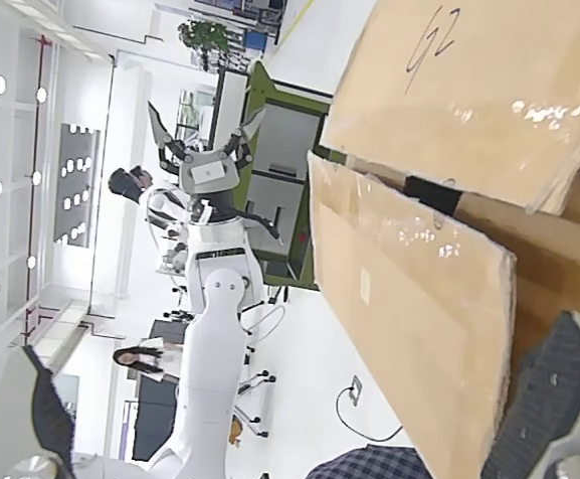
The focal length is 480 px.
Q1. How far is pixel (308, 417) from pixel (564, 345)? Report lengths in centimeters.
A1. 292 centimeters

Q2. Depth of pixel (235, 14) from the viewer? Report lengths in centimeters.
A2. 595 centimeters

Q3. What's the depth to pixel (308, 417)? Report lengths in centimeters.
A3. 281 centimeters

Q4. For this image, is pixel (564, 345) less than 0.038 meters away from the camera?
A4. nope

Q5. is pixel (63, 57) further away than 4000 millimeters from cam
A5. yep

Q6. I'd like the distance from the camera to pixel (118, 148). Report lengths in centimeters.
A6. 666 centimeters

